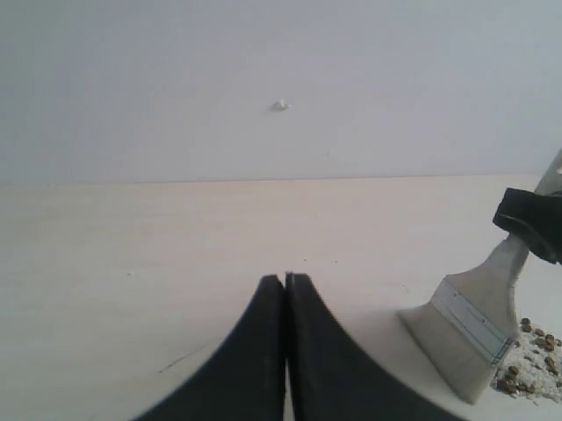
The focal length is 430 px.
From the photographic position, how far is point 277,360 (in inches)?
3.05

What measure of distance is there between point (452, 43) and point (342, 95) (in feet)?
0.586

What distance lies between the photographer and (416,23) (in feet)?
2.056

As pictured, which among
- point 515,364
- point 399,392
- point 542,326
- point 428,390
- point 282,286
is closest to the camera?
point 399,392

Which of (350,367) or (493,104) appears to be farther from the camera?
(493,104)

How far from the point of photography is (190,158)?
669mm

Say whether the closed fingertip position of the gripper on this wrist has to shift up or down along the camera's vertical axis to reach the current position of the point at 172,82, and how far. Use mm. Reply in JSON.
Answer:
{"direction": "up", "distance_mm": 184}

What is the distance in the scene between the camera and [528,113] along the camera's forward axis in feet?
2.430

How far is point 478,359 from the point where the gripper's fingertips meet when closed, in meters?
0.294

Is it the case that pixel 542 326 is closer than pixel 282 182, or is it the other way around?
pixel 542 326

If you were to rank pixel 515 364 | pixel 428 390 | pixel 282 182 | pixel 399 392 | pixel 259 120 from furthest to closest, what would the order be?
pixel 282 182, pixel 259 120, pixel 515 364, pixel 428 390, pixel 399 392

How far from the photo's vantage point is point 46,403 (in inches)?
13.06

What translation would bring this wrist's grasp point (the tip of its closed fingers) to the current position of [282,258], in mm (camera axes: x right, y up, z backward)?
(2, -49, -400)

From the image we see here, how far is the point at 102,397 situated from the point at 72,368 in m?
0.043

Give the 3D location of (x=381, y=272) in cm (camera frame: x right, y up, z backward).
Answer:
(12.0, -9.5, -50.8)

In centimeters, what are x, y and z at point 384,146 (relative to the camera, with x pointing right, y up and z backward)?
(17.5, 7.4, -72.3)

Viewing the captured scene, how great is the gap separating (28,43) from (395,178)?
58.0 cm

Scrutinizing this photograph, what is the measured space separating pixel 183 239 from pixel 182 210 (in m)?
0.074

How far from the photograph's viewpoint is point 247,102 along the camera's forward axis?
64.0 centimetres

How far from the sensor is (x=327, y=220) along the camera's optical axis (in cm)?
60.8

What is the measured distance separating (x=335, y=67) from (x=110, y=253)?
0.401 metres

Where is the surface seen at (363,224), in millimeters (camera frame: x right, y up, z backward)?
(118, -47, -602)

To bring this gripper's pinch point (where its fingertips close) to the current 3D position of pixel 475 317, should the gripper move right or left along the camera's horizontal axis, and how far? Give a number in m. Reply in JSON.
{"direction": "right", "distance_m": 0.155}

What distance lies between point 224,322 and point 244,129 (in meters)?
0.328

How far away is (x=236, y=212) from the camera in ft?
2.008

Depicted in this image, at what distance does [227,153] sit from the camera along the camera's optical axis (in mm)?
676

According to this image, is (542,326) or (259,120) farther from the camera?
(259,120)
